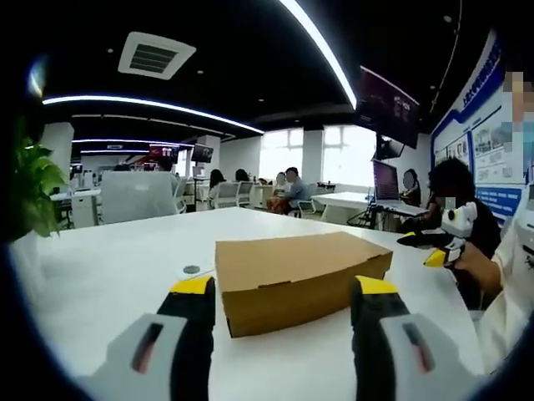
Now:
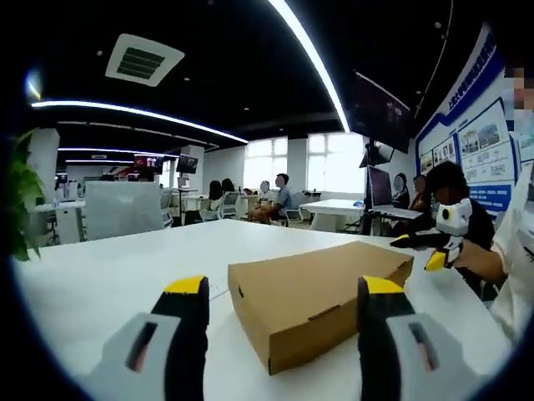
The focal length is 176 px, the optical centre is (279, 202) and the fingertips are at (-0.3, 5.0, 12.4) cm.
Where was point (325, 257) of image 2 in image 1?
[306, 243]
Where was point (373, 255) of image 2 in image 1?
[353, 244]
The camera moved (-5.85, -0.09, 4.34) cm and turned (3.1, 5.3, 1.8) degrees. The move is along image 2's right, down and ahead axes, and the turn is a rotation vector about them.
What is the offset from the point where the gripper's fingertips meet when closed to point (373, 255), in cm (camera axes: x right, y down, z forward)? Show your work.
Match in image 1: (353, 244)
Lens distortion: too large to triangulate
Depth by eye ≈ 28.6 cm
Right of the camera ≈ 17.6 cm
Down from the camera ≈ 9.8 cm
From the fingertips = (right, down, depth) - fingertips = (17.6, 9.8, 28.6) - (-0.3, 5.0, 12.4) = (17.9, 4.8, 16.2) cm
Between the fingers? no
